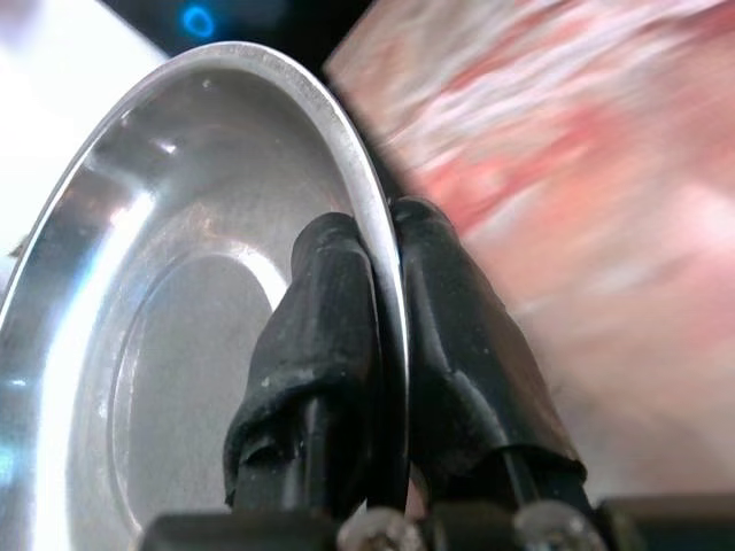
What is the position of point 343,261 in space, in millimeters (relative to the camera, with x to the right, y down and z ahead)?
(-3, -1, 69)

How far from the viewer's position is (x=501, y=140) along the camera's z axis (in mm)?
238

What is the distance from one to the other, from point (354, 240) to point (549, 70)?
0.224 meters

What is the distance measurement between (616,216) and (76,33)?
0.974 m

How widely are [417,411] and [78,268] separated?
0.186 metres

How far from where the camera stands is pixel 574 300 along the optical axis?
0.469ft

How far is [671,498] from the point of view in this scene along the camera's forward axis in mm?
56

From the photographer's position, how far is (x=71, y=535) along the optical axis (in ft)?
0.526

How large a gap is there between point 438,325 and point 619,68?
201 mm

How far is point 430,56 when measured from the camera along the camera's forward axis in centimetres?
44.3

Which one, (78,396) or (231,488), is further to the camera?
(78,396)

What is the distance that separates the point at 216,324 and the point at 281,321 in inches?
3.60

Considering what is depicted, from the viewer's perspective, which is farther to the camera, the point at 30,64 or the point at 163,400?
the point at 30,64

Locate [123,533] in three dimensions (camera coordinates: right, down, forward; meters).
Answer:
(-0.079, 0.085, 0.149)

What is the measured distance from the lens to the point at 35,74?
0.830 m

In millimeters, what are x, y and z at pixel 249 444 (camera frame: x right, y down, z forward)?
(-16, 23, 61)

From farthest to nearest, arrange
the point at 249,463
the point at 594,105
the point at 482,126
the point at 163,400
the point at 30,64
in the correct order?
the point at 30,64 → the point at 482,126 → the point at 594,105 → the point at 163,400 → the point at 249,463

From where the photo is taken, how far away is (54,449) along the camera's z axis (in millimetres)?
181

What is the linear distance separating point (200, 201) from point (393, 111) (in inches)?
11.16

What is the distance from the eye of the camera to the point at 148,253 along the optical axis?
0.186 meters

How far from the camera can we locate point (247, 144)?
0.147m

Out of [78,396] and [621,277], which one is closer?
[621,277]

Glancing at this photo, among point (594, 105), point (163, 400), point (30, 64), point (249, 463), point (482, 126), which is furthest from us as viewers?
point (30, 64)
